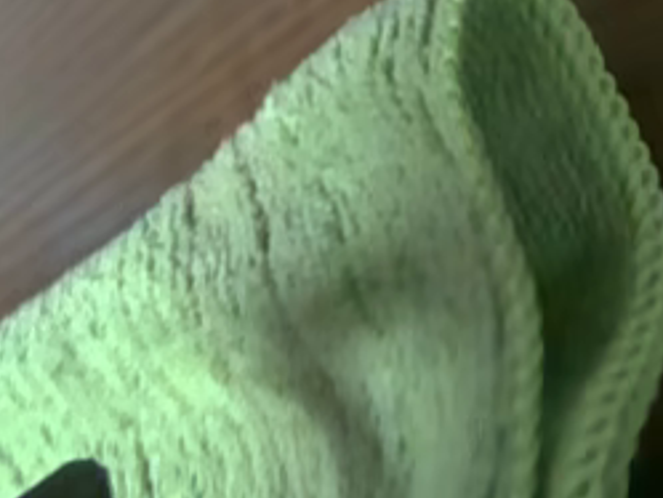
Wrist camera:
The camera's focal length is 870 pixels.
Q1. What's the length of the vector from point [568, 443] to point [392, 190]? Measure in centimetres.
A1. 3.1 cm

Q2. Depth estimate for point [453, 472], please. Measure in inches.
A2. 3.4 in

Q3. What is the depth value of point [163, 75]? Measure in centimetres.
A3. 17.0 cm

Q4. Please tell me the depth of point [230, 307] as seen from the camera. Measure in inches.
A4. 4.4 in

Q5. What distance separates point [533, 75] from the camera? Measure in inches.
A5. 3.4 in

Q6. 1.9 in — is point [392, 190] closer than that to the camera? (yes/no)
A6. no

